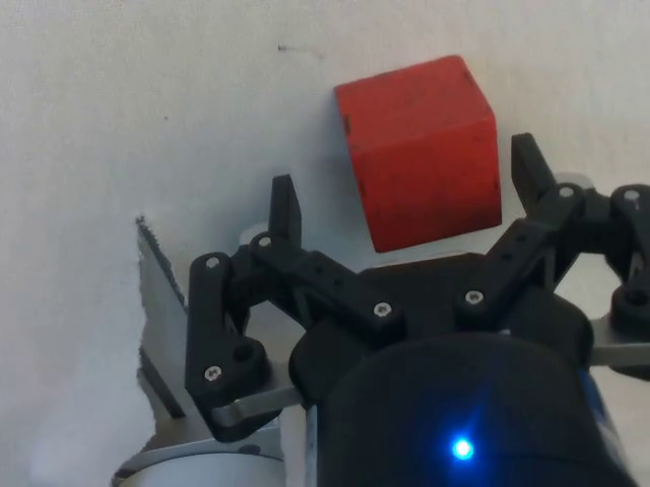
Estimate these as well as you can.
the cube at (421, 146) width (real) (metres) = 0.048
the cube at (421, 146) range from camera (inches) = 8.1
